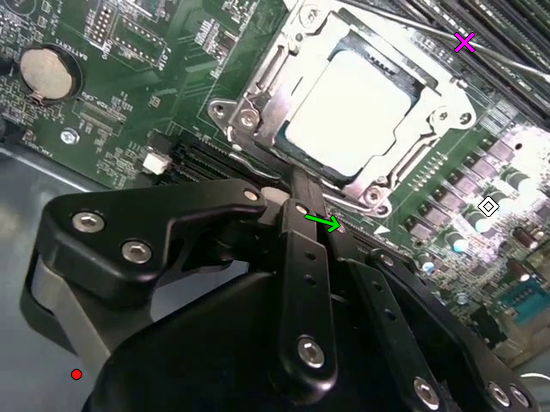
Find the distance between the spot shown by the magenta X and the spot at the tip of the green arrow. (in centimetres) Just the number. 9
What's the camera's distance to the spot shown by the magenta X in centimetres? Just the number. 14
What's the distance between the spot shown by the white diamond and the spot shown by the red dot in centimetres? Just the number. 29
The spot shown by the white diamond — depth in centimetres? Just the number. 18
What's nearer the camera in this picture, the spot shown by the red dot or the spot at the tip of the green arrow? spot at the tip of the green arrow
